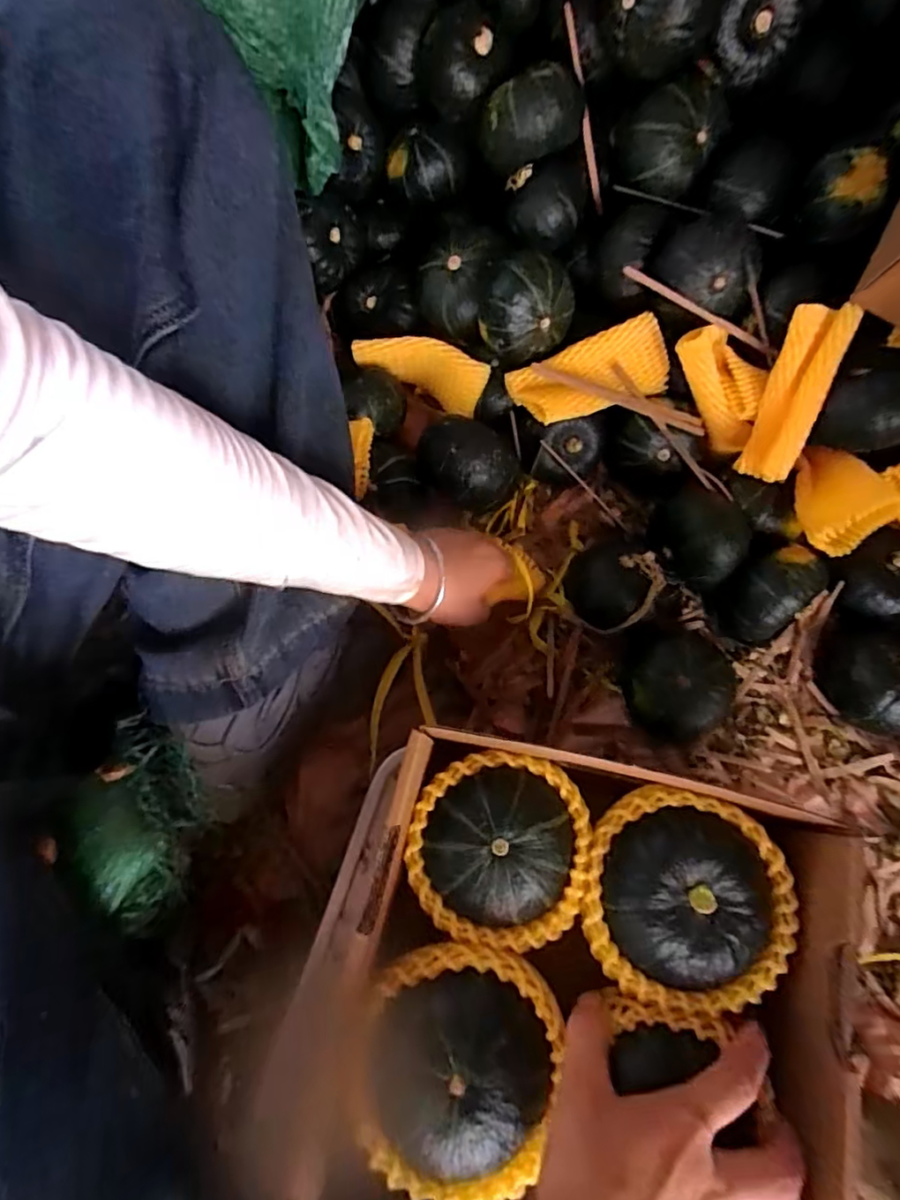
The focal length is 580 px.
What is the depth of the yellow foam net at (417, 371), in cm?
57.5
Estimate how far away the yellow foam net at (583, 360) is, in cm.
52.9
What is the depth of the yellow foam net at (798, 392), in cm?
48.8
